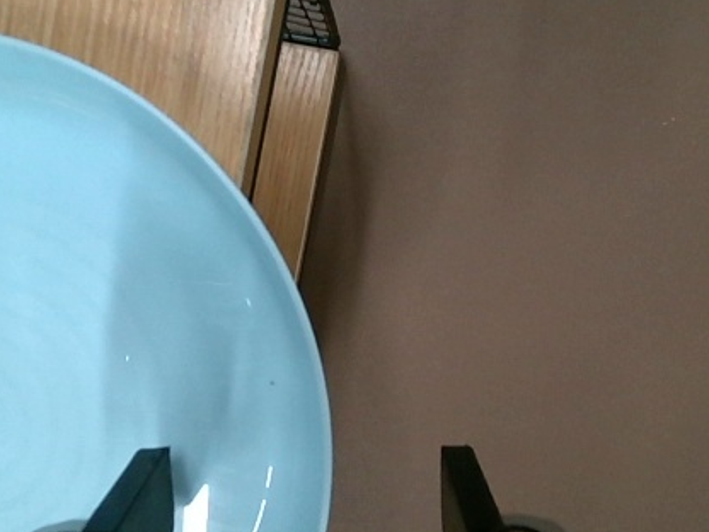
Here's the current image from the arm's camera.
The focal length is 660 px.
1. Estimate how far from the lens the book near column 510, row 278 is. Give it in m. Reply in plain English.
I can't see the book here.
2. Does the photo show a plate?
Yes.
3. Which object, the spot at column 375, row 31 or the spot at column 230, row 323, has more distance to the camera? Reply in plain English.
The farther one is the spot at column 375, row 31.
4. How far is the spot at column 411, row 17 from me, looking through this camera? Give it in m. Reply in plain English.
It's about 0.309 m away.
